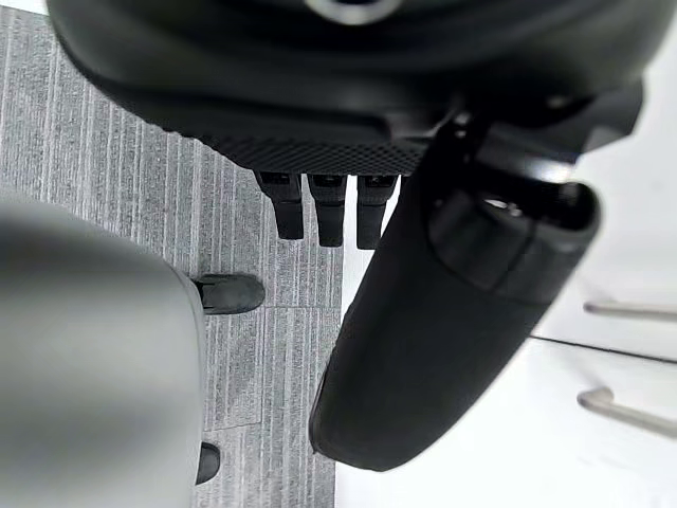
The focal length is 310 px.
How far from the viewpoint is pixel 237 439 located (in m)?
0.546

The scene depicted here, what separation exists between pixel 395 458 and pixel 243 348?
53.4cm

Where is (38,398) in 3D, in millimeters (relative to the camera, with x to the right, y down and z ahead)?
(-126, 52, 123)

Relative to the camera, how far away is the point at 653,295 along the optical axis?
0.603 ft

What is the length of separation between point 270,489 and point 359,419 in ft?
2.115

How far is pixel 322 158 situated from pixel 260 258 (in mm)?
512

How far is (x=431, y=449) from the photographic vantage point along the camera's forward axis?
0.365m

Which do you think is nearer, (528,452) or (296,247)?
(528,452)

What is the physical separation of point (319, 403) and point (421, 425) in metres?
0.021

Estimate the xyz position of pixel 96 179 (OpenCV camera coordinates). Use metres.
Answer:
(-0.385, -0.135, 0.470)

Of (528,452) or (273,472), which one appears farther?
(273,472)

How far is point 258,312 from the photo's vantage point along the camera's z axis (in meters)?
0.561

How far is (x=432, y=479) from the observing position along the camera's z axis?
1.184 feet

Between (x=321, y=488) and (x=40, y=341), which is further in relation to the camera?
(x=321, y=488)

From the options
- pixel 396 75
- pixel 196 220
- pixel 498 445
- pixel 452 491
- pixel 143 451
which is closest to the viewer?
pixel 396 75

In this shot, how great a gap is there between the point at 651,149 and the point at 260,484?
68.2 centimetres

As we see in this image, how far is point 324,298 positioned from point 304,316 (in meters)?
0.052

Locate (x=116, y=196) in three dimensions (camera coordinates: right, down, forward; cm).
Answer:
(-36.2, -11.1, 48.0)

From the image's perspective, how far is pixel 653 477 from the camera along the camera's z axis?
0.180 meters

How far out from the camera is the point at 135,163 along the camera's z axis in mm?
489

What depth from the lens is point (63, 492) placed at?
4.79 inches

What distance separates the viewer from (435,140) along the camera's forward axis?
0.046 meters

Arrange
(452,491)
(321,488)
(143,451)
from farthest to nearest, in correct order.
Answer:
(321,488)
(452,491)
(143,451)
